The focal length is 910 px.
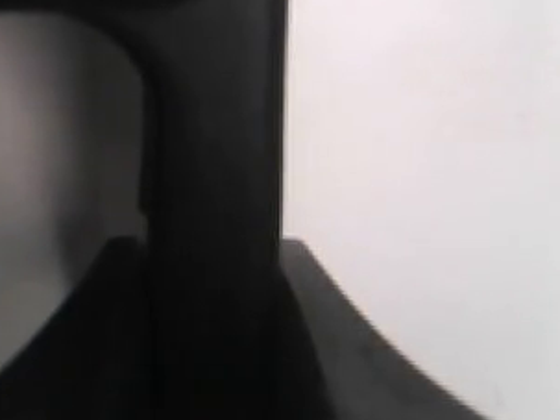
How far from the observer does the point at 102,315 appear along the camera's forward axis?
9.4cm

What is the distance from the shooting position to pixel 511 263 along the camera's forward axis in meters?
0.158

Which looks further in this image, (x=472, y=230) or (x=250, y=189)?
(x=472, y=230)

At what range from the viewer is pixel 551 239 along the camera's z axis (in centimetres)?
15.8

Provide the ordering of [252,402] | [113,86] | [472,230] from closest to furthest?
[252,402] < [113,86] < [472,230]

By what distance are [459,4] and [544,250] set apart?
0.046 meters

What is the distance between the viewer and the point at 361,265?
0.496ft

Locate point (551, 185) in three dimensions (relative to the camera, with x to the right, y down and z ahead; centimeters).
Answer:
(4.4, -0.4, 15.4)

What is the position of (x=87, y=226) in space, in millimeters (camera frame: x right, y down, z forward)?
(-29, 3, 137)

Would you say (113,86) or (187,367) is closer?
(187,367)

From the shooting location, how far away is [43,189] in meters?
0.133

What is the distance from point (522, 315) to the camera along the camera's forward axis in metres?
0.163

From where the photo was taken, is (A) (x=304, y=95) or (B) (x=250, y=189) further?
(A) (x=304, y=95)

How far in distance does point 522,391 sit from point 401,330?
27 millimetres

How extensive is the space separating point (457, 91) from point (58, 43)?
0.201 ft

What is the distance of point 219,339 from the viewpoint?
9.7 centimetres

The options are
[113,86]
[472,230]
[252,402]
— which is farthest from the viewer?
[472,230]

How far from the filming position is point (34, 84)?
126 millimetres

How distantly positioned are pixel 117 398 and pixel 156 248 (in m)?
0.019

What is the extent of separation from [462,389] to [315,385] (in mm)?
90

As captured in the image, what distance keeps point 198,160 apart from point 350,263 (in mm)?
65

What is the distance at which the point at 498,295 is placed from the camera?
160mm

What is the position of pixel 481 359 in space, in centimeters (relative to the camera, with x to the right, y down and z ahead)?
(3.4, 2.5, 16.5)
